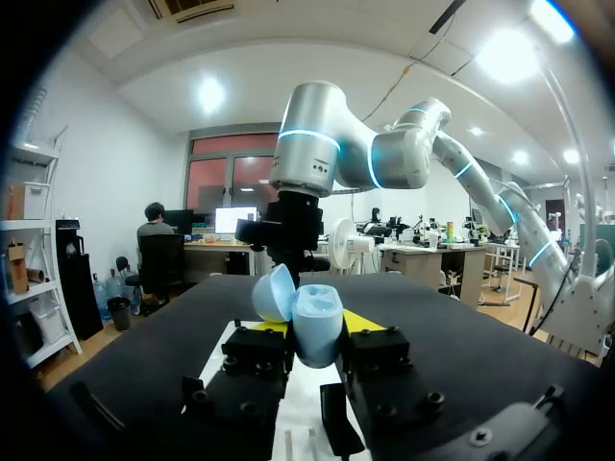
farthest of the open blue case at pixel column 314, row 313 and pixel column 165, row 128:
pixel column 165, row 128
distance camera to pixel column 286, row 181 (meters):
0.26
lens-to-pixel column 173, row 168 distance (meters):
2.53
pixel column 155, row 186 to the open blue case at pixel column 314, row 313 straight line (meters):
3.20
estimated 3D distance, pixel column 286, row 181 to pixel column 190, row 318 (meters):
0.30
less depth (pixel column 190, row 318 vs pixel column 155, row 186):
pixel column 190, row 318
